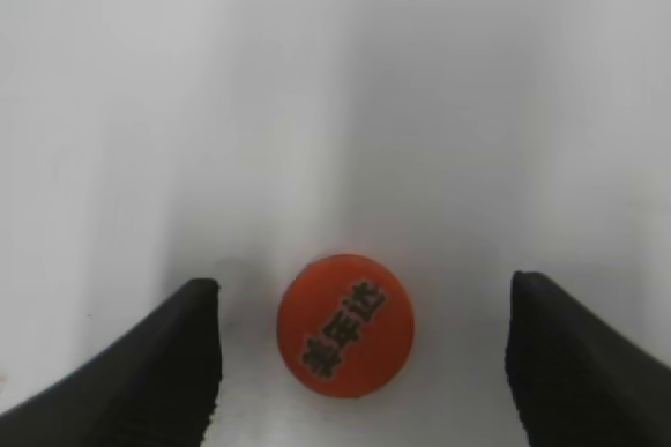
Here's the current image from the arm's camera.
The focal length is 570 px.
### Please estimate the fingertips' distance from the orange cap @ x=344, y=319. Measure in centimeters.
That's about 0.5 cm.

